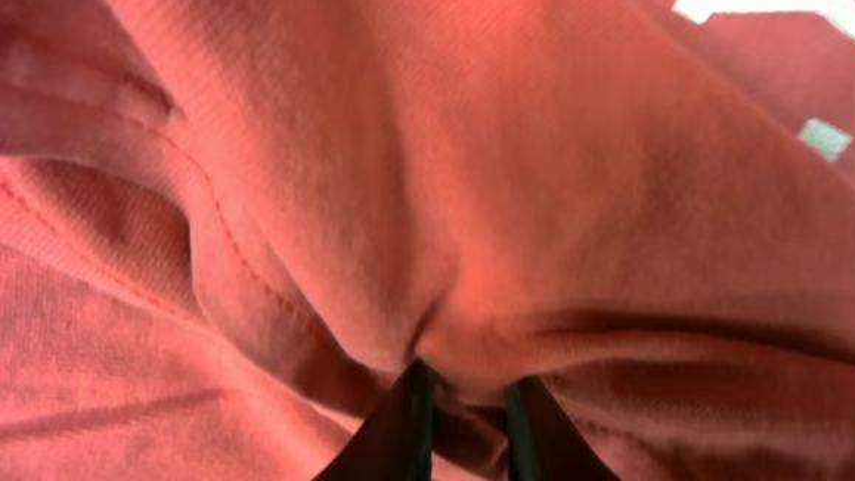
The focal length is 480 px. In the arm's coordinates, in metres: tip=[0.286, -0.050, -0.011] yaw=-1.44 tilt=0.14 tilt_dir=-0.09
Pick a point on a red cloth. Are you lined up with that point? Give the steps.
Red cloth: at (372, 158)
Where the gripper would land: (468, 386)
Error right in the picture ~ -0.017 m
Error up in the picture ~ 0.045 m
Picture right, in the arm's axes = (cos(yaw), sin(yaw)) = (cos(-1.44), sin(-1.44)) = (0.130, -0.991)
Picture up, in the arm's axes = (-sin(yaw), cos(yaw)) = (0.991, 0.130)
Move = error right * picture right + error up * picture up = -0.017 * (0.130, -0.991) + 0.045 * (0.991, 0.130) = (0.042, 0.023) m
New position = tip + move = (0.286, -0.050) + (0.042, 0.023) = (0.328, -0.027) m
Length of the move = sqrt(0.042**2 + 0.023**2) = 0.048 m
Lined up (within 0.02 m)? 0.048 >= 0.02, so no
